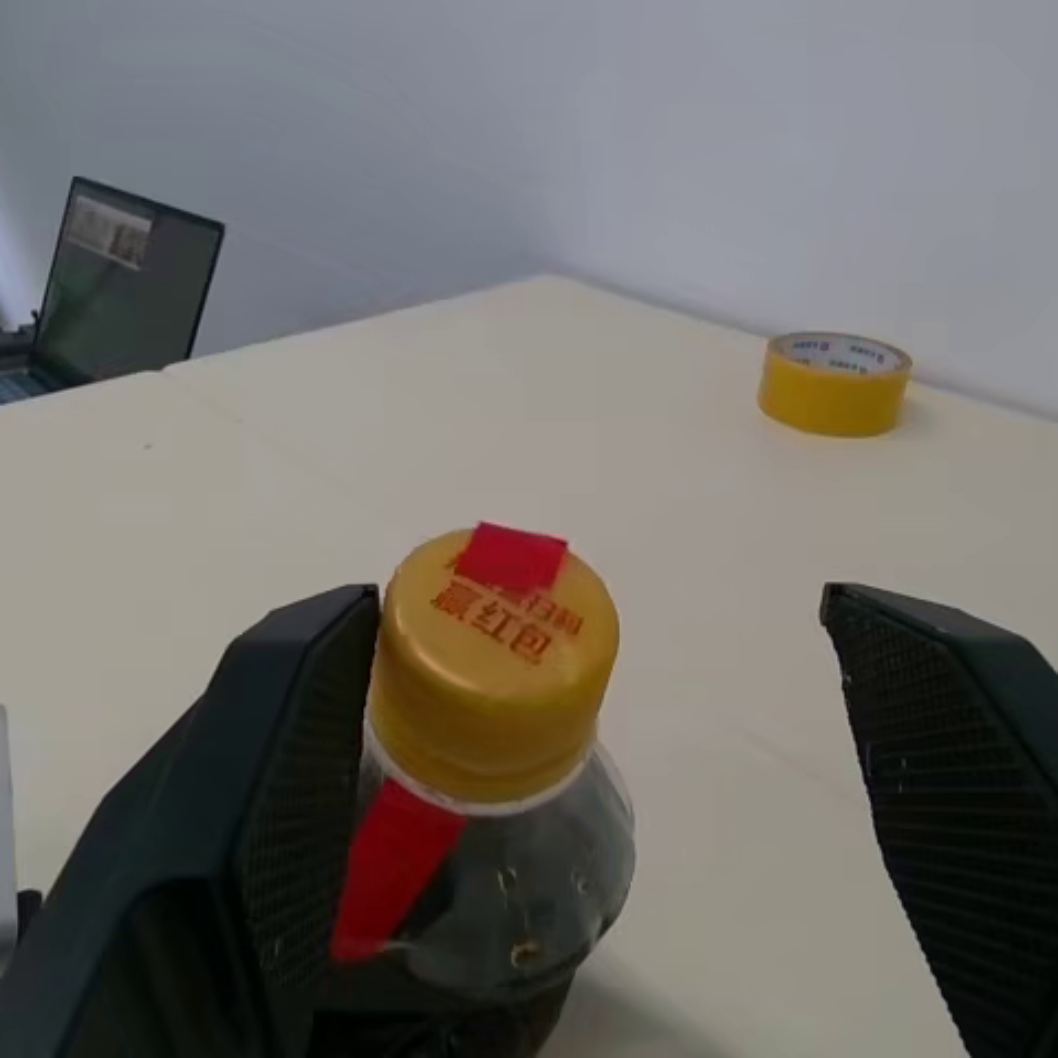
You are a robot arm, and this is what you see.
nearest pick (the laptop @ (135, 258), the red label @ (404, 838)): The red label.
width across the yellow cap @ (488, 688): 3cm.
